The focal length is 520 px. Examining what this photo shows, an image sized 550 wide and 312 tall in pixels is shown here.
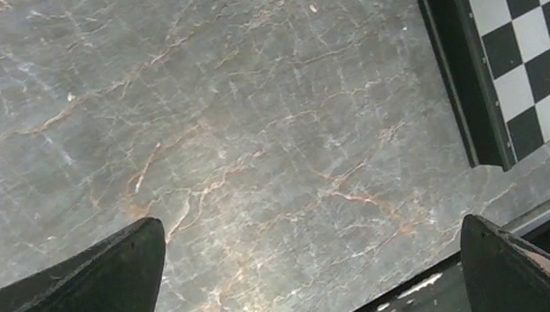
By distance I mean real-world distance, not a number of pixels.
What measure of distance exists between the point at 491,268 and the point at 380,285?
0.293 metres

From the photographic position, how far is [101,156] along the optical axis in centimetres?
31.4

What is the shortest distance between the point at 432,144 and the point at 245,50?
172mm

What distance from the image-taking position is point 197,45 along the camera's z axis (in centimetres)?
33.1

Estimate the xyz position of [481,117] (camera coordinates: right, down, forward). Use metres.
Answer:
(0.163, -0.030, 0.393)

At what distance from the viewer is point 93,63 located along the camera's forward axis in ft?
1.013

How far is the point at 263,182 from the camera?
13.99 inches

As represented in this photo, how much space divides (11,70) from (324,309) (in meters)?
0.258

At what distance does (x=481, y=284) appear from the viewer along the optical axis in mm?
125

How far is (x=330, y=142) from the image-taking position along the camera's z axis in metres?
0.373

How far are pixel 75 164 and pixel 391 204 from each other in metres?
0.228

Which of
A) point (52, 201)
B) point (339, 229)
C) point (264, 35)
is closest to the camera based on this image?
point (52, 201)

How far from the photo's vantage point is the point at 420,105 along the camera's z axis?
15.87 inches

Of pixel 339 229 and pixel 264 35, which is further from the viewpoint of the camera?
pixel 339 229

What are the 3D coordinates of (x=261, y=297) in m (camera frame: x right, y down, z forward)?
(-0.009, 0.099, 0.361)

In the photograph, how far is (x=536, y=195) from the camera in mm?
464

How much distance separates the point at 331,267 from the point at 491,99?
177 mm

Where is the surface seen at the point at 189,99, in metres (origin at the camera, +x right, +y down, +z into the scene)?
(-0.053, -0.036, 0.332)

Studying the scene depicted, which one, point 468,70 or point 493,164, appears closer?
point 468,70

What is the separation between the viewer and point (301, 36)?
35.9cm

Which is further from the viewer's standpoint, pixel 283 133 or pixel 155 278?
pixel 283 133

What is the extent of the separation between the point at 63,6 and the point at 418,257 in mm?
311

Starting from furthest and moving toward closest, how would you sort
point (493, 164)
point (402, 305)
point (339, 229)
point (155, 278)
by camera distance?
point (493, 164)
point (402, 305)
point (339, 229)
point (155, 278)
